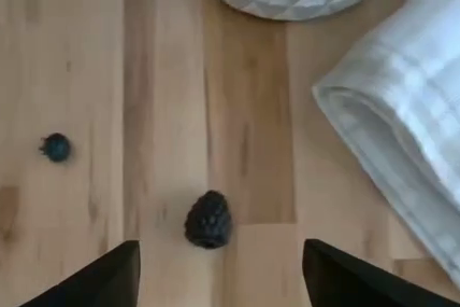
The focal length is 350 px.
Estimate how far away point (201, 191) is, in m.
0.18
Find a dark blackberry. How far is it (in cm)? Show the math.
Pixel: (209, 220)
Edge pixels: (201, 246), (220, 191)
Size in pixels = √((220 - 201)² + (246 - 191)²) = 58 px
Real size ≈ 2.7 cm
Depth = focal length × real size / size in pixels = 350 × 2.7 / 58 = 16.3 cm
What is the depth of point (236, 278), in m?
0.17
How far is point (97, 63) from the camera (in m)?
0.19
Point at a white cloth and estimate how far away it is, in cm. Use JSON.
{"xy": [444, 128], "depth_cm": 14.8}
